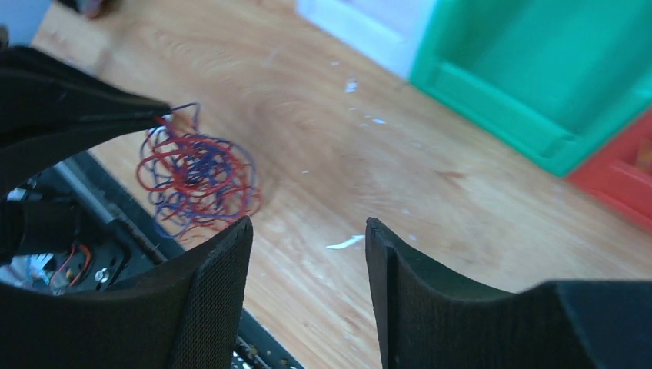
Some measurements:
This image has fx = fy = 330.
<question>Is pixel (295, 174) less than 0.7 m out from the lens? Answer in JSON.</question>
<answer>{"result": true}</answer>
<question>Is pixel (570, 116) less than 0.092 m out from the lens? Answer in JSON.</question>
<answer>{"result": false}</answer>
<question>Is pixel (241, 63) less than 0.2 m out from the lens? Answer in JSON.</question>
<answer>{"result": false}</answer>
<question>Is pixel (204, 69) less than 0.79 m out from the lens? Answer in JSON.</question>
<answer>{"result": true}</answer>
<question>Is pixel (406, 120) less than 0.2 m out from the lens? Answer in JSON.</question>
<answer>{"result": false}</answer>
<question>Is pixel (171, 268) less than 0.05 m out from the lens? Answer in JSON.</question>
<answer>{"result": false}</answer>
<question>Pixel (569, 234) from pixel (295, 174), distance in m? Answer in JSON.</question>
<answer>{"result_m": 0.215}</answer>
